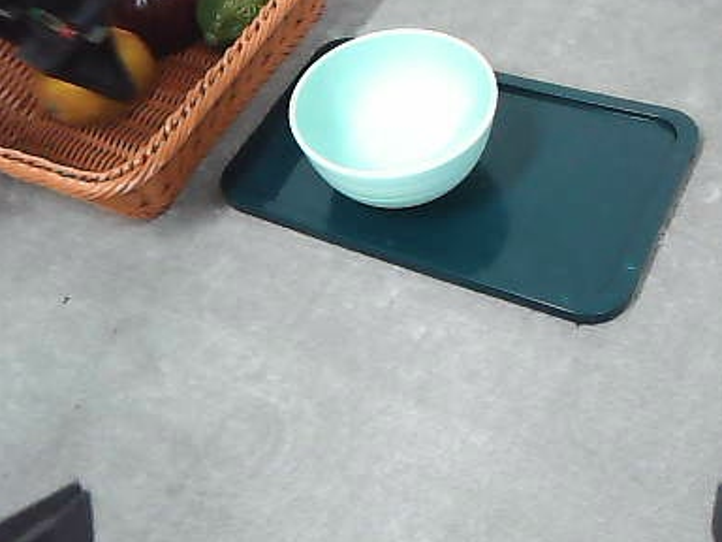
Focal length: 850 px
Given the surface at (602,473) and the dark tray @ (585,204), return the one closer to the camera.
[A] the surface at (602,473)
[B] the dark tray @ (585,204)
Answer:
A
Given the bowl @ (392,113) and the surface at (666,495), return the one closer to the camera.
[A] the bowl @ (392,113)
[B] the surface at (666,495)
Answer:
B
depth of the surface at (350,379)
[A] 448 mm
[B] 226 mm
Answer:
A
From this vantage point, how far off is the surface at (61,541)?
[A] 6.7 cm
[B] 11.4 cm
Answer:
B
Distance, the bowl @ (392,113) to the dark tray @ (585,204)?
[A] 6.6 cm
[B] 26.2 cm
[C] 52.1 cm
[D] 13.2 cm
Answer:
D
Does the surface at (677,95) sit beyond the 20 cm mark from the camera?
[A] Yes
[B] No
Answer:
A
